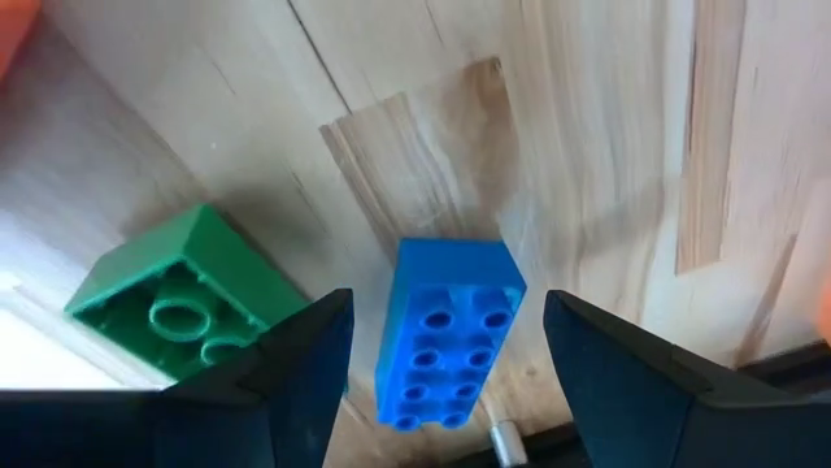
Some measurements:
If the arm picks up objects in order from the right of the image to the left, which does it grab first, the blue block @ (444, 330) or the green block @ (175, 306)?
The blue block
If the green block @ (175, 306) were moved farther out on its current side of the gripper, which way would it go in the image, right or left?
Left
